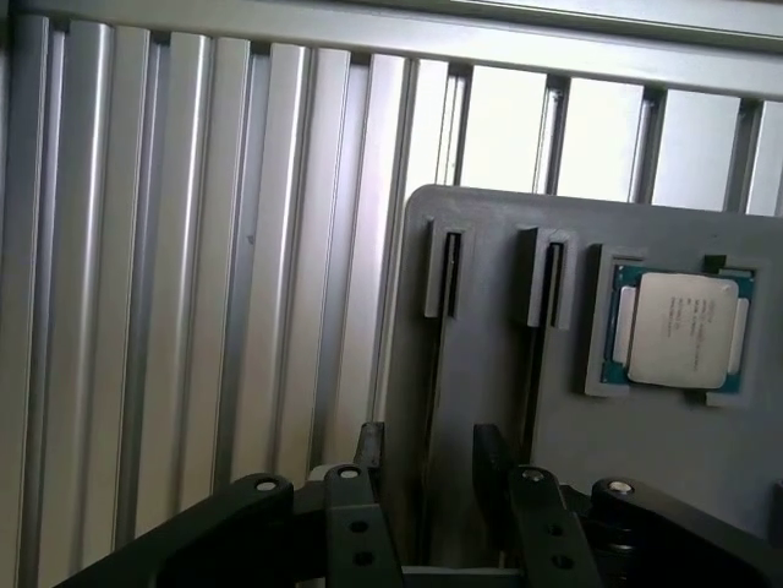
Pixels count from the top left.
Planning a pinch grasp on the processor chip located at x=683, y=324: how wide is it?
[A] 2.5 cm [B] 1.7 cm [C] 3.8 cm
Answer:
[C] 3.8 cm
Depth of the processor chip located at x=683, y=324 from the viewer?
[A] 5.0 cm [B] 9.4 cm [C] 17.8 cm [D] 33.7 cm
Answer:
[C] 17.8 cm
